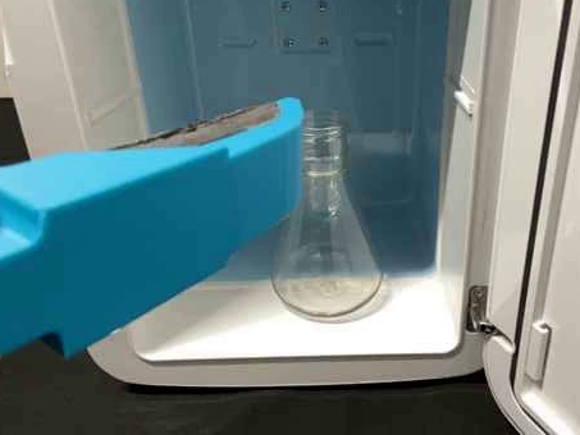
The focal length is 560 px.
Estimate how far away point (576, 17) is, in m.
0.243
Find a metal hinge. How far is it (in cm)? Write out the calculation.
Location: (476, 297)
Edge pixels: (480, 285), (480, 332)
Span in the image = 332 − 285 = 47 px
Physical span ≈ 2.8 cm
Depth = focal length × physical span / span in the image = 560 × 2.8 / 47 = 33.4 cm
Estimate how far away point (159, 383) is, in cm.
37.3
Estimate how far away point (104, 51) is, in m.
0.328
